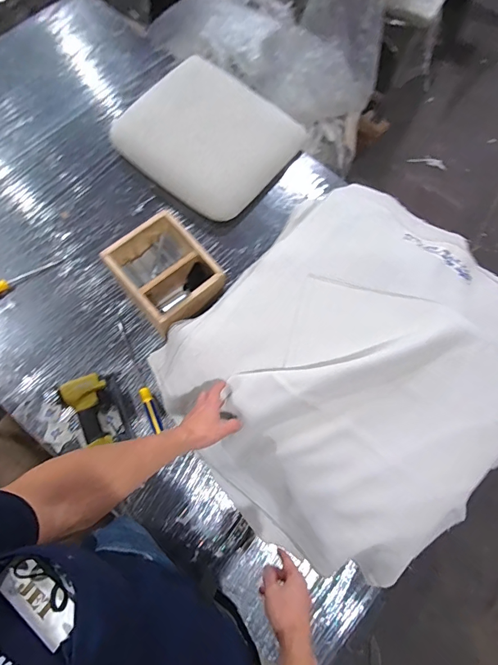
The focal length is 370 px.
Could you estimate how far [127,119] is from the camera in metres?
1.019

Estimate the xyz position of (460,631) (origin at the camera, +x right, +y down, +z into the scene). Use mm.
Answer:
(826, 1170, 1468)

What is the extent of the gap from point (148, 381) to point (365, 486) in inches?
20.56

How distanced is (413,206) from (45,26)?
1773mm

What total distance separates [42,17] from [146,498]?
142.9 centimetres

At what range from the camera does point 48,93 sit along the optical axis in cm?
110.4

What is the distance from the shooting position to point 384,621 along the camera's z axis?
152.2cm

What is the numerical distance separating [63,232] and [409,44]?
1679mm

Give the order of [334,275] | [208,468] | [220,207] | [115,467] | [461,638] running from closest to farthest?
[115,467] → [334,275] → [208,468] → [220,207] → [461,638]

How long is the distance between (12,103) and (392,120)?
6.271 ft

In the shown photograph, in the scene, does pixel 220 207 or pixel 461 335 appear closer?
pixel 461 335

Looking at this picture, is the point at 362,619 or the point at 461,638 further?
the point at 461,638

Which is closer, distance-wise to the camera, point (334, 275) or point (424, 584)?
point (334, 275)

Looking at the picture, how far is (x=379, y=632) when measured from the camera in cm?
151.3

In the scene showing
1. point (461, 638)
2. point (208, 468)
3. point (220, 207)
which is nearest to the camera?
point (208, 468)

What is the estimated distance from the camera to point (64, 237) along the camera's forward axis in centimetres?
96.4

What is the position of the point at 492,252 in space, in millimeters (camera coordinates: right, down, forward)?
(1314, -432, 2021)

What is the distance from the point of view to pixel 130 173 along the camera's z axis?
3.383 ft

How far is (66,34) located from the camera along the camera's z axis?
1.152 m

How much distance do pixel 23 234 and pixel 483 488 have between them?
1916 millimetres

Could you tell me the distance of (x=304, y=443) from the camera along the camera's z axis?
0.703m

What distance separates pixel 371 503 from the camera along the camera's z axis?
682 mm

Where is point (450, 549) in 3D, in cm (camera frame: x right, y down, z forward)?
(82.0, 88.4, 152.6)
